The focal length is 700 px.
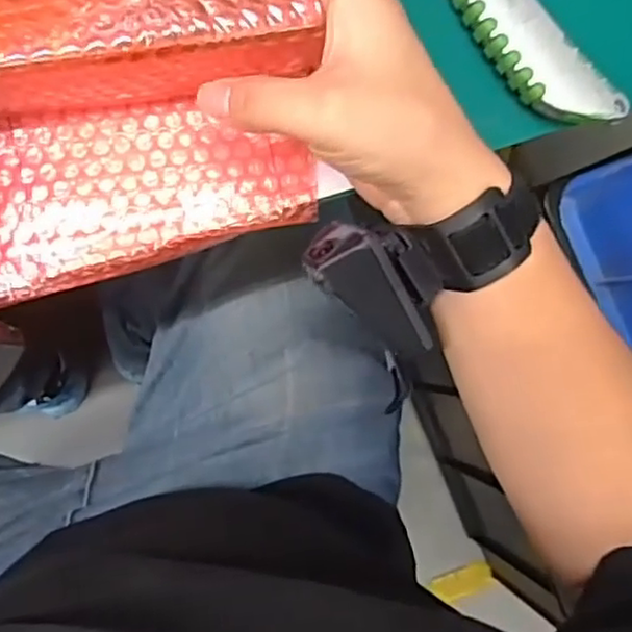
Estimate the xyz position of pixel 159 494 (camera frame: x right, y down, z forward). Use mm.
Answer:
(-105, 118, 461)

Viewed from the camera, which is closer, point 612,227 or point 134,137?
point 134,137

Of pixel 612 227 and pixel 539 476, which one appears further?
pixel 612 227

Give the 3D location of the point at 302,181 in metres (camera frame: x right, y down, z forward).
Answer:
(-0.007, -0.065, 0.339)

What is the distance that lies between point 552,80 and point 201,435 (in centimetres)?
31.9

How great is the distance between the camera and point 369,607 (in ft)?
0.91

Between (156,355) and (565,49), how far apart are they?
1.199 ft

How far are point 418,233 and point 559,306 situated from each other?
2.69 inches

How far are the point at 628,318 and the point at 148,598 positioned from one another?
40.2 centimetres

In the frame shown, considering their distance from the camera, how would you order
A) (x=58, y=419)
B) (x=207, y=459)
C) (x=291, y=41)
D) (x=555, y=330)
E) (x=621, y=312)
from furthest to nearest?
(x=58, y=419), (x=621, y=312), (x=207, y=459), (x=555, y=330), (x=291, y=41)

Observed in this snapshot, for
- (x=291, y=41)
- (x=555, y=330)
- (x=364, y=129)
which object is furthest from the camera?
(x=555, y=330)

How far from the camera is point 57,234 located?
1.034 ft

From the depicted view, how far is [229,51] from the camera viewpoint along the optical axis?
0.919 ft

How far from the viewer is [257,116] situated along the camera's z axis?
0.883 feet

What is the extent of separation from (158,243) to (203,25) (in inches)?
3.97

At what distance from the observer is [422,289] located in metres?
0.31

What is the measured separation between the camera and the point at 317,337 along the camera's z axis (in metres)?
0.51

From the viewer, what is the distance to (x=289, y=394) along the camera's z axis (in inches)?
19.78

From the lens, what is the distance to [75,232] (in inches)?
12.40

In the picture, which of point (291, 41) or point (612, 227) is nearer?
point (291, 41)

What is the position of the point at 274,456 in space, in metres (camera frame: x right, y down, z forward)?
(-0.030, 0.098, 0.490)

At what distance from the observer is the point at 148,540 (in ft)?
1.20

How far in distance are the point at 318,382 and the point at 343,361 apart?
0.076ft
